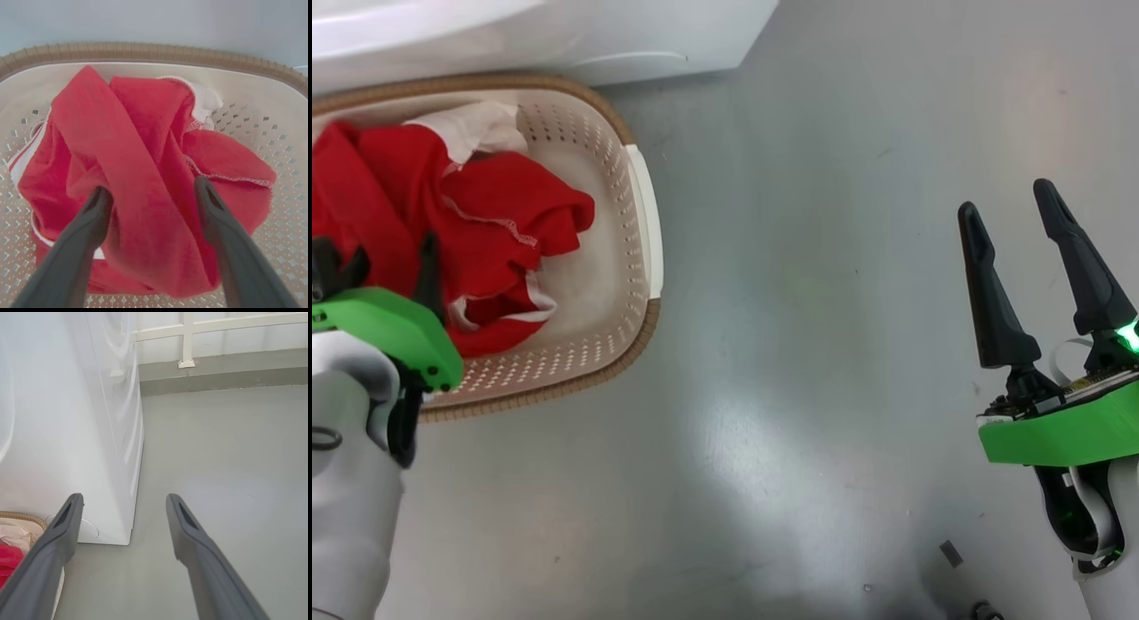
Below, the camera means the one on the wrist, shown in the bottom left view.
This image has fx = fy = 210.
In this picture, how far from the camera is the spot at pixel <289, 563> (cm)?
roughly 43.2 centimetres
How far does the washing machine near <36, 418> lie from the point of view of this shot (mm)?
roughly 234 millimetres
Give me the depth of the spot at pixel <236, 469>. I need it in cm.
roughly 63.9 centimetres
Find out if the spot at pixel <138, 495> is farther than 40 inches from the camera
no
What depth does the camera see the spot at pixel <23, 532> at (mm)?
roughly 375 millimetres
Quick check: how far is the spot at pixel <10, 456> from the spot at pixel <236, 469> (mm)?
roughly 566 millimetres
